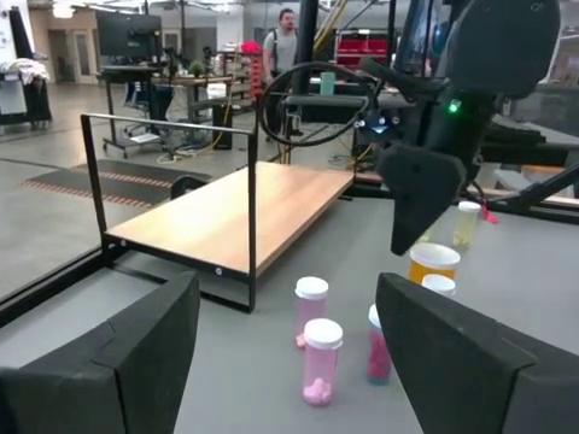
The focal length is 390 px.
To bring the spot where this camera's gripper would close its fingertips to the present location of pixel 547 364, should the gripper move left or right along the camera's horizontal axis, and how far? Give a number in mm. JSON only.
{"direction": "right", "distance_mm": 39}

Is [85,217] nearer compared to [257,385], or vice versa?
[257,385]

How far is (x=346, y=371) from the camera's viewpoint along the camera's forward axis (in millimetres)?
340

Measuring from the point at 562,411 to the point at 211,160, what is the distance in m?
3.31

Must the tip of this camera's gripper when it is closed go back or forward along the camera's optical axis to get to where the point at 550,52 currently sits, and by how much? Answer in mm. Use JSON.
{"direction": "forward", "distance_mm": 135}

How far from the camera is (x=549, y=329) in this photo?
41.3 centimetres

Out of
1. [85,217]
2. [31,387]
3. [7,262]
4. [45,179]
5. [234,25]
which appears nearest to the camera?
[31,387]

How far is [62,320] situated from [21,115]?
174.64 inches

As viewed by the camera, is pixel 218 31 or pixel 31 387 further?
pixel 218 31

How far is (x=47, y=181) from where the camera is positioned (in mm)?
2828

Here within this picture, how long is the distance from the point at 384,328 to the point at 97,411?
7.3 centimetres

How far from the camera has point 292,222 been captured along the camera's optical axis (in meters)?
0.52

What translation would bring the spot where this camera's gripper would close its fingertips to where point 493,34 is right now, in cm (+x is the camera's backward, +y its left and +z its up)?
(-14.0, -12.4, 13.2)

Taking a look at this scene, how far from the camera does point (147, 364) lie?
2.60 inches

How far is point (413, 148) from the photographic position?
0.30 m

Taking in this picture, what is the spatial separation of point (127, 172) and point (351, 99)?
237.3cm

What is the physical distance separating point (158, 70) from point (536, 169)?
111.20 inches

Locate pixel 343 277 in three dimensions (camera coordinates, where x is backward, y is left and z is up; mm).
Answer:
(-485, -64, -75)

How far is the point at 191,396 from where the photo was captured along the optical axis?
0.997 feet

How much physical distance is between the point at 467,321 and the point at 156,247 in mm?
394

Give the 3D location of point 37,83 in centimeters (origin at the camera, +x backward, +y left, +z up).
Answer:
(-383.1, 262.0, 139.2)

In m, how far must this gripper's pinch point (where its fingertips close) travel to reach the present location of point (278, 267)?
0.39

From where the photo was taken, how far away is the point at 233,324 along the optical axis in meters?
0.39

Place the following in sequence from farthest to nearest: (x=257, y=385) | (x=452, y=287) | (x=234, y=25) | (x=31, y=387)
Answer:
(x=234, y=25)
(x=452, y=287)
(x=257, y=385)
(x=31, y=387)

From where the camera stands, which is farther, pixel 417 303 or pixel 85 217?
pixel 85 217

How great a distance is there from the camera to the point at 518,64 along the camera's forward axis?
0.25 m

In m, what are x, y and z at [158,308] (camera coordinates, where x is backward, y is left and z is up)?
(-0.078, 0.027, -0.019)
